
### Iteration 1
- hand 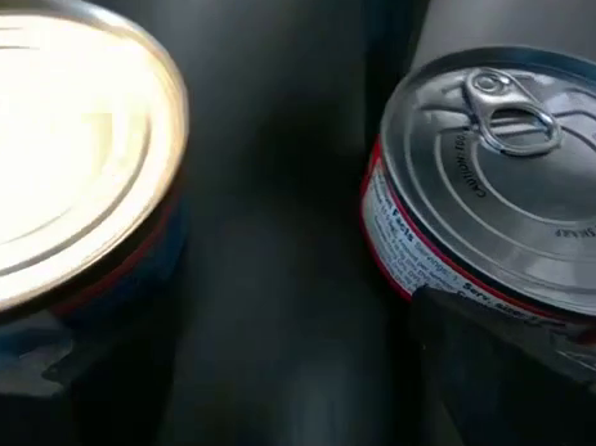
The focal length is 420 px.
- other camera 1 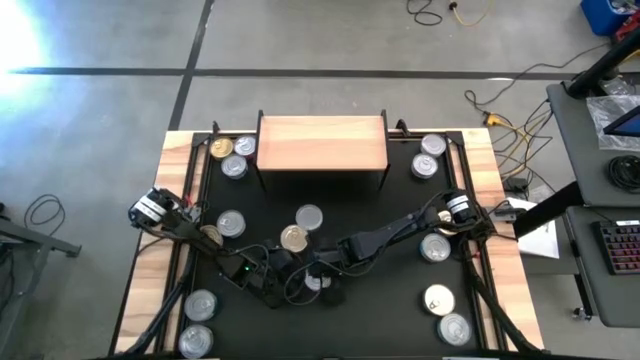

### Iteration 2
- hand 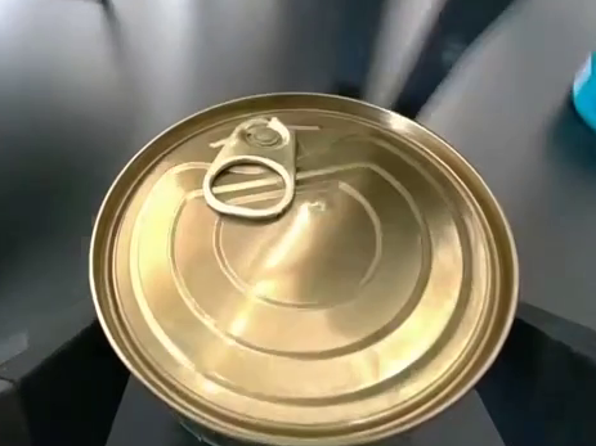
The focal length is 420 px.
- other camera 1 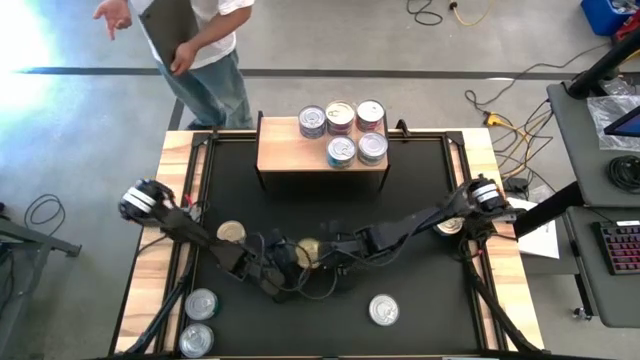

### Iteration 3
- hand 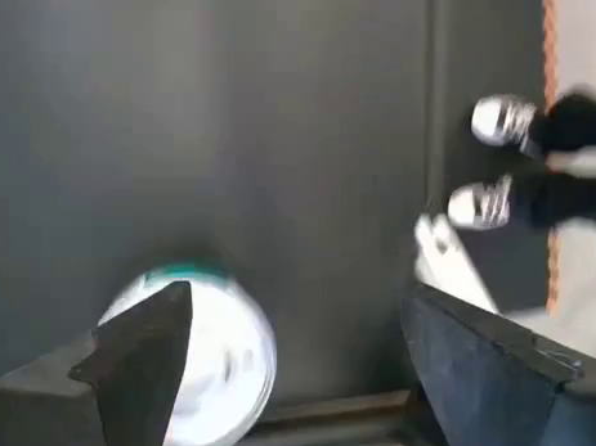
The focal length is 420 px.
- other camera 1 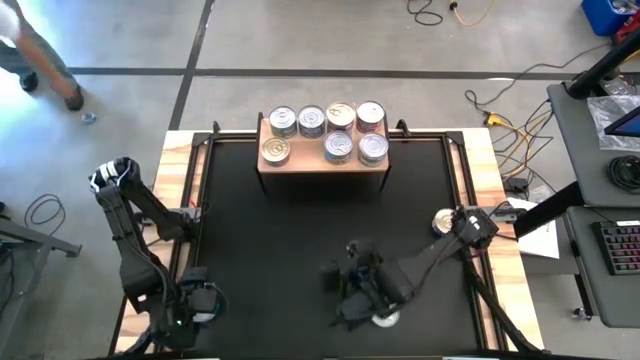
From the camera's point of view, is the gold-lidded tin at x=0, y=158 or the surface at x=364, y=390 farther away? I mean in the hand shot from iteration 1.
the surface at x=364, y=390
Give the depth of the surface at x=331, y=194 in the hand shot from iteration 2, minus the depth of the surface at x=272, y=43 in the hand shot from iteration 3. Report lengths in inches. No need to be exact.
-5 in
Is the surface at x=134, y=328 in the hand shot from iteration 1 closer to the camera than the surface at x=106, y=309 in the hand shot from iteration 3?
yes
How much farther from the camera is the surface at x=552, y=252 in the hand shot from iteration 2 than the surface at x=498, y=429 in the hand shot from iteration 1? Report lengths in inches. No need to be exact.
5 in
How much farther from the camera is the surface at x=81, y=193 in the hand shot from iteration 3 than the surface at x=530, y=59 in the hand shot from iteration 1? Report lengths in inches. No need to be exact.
3 in
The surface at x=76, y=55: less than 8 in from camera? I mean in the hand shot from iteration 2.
no
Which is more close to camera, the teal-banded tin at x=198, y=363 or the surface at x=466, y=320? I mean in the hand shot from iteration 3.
the surface at x=466, y=320
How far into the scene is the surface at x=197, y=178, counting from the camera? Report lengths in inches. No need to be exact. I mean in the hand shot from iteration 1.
5 in
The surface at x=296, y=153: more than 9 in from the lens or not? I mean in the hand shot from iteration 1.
no
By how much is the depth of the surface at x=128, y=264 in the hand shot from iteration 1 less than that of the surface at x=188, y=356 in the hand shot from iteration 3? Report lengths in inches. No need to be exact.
4 in
